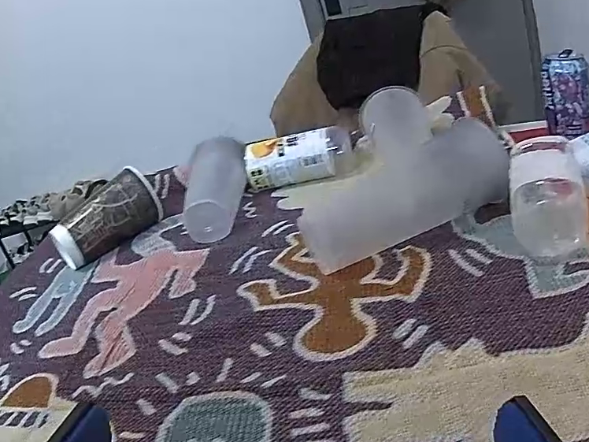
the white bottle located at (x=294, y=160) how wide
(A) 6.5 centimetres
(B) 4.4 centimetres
A
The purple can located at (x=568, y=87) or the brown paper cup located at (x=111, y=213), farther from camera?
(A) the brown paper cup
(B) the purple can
A
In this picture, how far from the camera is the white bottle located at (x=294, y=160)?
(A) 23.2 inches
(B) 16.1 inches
A
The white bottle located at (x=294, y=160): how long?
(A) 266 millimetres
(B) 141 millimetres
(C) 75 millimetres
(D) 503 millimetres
B
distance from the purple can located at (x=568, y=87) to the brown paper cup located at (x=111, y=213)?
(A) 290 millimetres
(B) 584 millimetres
B
